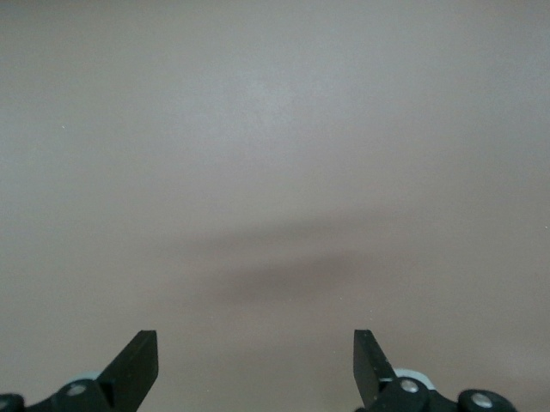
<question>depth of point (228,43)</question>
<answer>~20.8 inches</answer>
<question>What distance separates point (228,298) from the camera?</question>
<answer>~23.5 inches</answer>
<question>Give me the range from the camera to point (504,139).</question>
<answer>~21.9 inches</answer>
